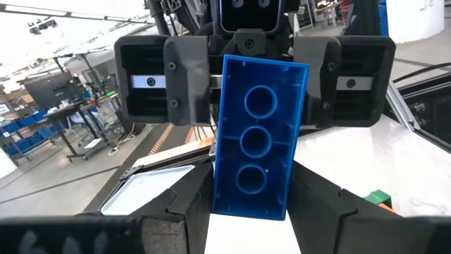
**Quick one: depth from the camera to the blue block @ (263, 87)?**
9 cm

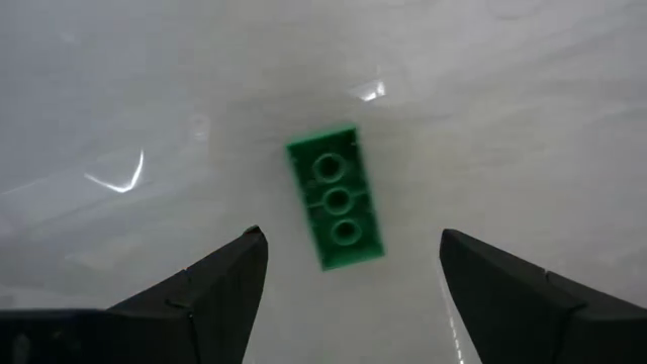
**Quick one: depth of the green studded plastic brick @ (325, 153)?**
14 cm

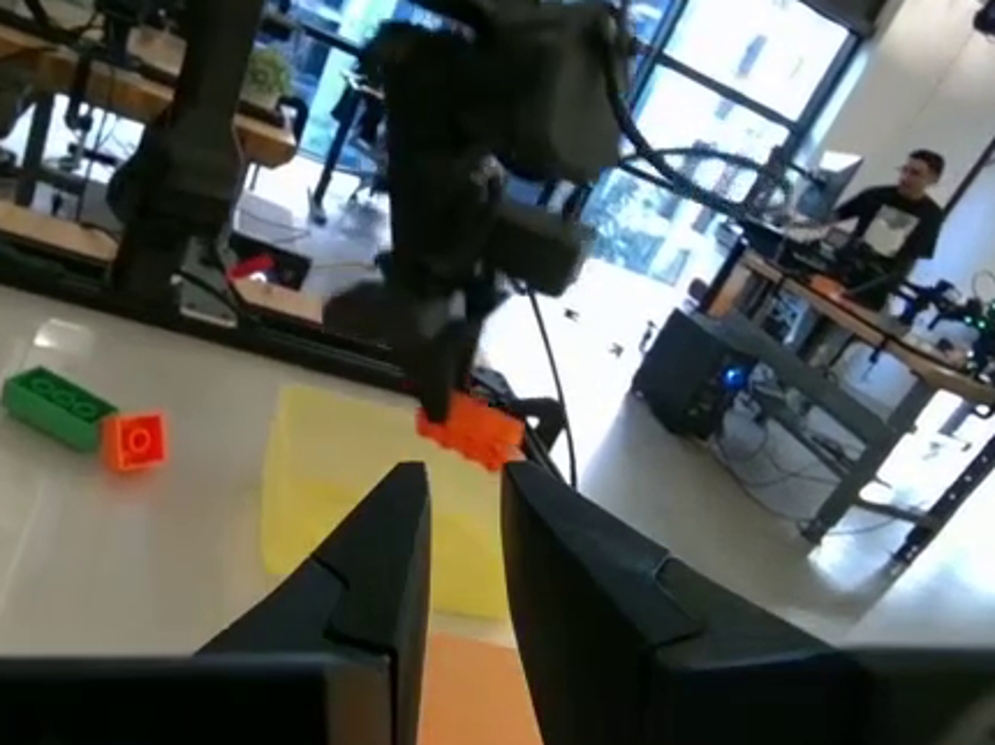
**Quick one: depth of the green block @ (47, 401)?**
46 cm

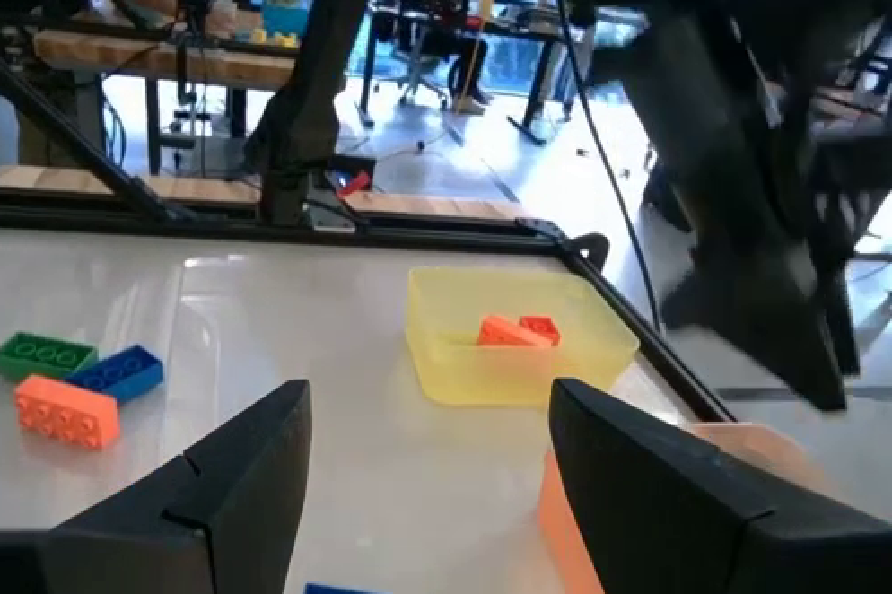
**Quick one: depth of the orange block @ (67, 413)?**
38 cm

